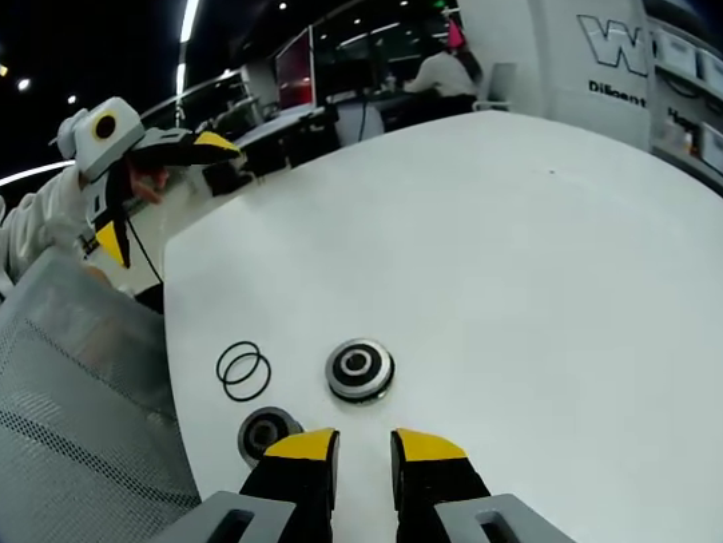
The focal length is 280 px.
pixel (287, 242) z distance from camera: 34 centimetres.
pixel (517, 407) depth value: 14 centimetres.
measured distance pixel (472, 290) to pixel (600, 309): 12 centimetres.
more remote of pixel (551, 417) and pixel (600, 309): Pixel (600, 309).
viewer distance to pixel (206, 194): 310 centimetres.
